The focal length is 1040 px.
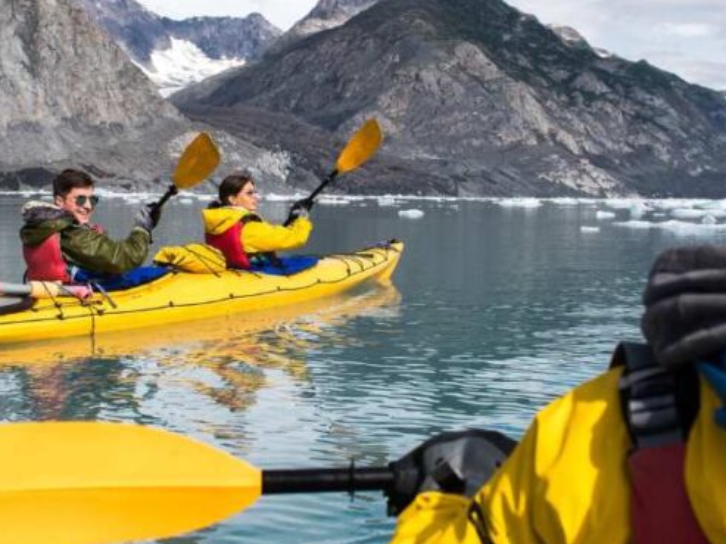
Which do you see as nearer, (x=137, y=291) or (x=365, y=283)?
(x=137, y=291)

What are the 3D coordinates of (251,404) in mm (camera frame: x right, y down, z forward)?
(-837, 991, 7888)

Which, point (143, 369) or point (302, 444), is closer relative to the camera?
point (302, 444)

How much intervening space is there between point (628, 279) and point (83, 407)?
39.2ft

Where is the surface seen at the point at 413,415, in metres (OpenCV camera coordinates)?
(0.37, 1.04, 7.68)

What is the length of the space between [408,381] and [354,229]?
22.8m

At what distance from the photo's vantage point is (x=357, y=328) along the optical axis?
11.8 metres

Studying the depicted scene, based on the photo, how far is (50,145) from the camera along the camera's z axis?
206 ft

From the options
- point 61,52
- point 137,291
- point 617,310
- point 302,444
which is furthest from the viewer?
point 61,52

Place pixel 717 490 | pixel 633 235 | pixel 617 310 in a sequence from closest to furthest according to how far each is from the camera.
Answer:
pixel 717 490 < pixel 617 310 < pixel 633 235

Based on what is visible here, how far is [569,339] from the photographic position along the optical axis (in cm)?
1116

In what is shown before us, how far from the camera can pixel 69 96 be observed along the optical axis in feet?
216

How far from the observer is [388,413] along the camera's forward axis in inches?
304

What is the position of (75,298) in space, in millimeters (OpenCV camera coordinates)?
(-2798, 255, 10272)

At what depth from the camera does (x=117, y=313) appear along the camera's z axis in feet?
34.6

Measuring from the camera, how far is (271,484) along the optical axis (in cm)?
292

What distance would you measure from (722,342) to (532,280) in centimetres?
1595

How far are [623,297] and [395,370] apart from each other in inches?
265

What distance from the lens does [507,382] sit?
8.88 meters

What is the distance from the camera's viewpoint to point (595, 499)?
61.5 inches

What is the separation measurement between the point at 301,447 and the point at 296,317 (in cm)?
581

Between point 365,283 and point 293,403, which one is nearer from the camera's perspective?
point 293,403

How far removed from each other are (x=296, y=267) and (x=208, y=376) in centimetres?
498
